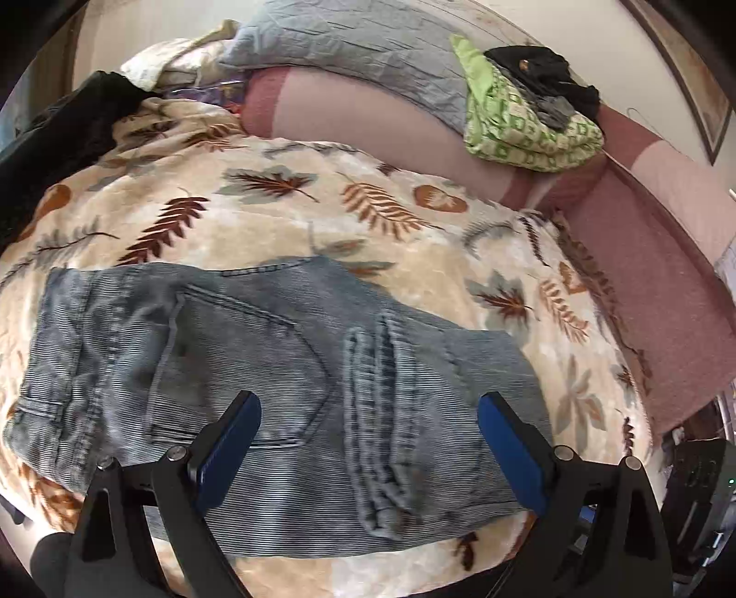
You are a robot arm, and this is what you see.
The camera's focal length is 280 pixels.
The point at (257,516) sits 11.8 cm from the camera.
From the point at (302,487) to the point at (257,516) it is 3.4 cm.
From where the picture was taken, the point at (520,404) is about 22.1 cm away.
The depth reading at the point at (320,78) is 44.9 cm.
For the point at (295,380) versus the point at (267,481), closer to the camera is the point at (267,481).
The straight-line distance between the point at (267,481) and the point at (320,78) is 69.3 cm.
